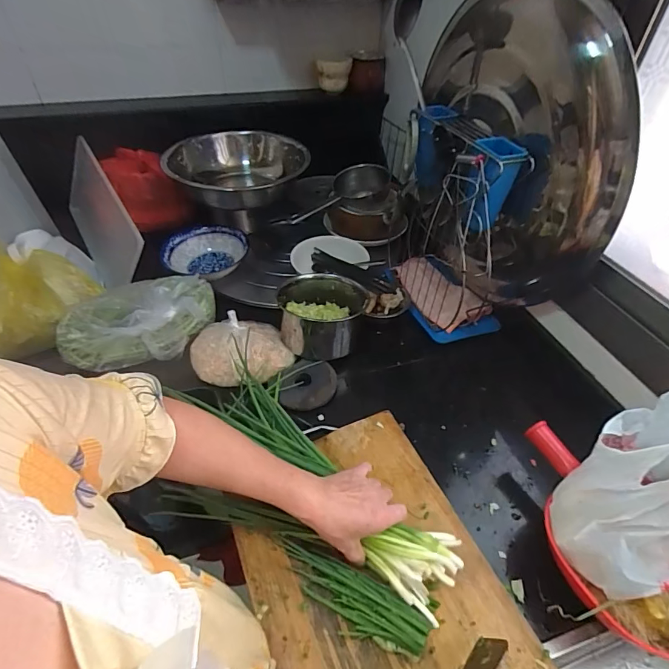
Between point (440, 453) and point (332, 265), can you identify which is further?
point (332, 265)

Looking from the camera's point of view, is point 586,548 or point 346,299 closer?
point 586,548

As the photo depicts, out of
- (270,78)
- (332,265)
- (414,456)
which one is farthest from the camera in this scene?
(270,78)

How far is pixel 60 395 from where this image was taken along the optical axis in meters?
0.29

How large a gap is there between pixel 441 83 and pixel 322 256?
0.41 m

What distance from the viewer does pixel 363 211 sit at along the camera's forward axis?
3.219 ft

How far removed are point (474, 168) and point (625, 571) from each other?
536 mm

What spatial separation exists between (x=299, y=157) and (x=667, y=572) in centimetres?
99.8

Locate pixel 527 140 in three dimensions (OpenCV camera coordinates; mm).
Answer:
(292, -293, 624)

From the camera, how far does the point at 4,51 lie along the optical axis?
921 millimetres

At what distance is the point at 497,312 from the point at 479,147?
1.200 feet

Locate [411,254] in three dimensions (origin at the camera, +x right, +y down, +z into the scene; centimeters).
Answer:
(18.0, -18.7, 96.9)

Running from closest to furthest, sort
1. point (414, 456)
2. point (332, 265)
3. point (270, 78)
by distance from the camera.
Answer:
point (414, 456) → point (332, 265) → point (270, 78)

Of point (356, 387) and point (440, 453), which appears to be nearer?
point (440, 453)

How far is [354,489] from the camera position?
489 millimetres

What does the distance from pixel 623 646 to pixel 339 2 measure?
1283 mm

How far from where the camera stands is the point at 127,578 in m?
0.25

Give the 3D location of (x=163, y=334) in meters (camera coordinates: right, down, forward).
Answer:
(-0.315, -0.001, 0.763)

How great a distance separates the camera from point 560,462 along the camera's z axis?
22.40 inches

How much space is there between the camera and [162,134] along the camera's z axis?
1.14 m

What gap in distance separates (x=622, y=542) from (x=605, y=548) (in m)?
0.02

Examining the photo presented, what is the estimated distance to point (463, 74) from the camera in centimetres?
71.4

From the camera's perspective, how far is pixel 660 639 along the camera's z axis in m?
0.44
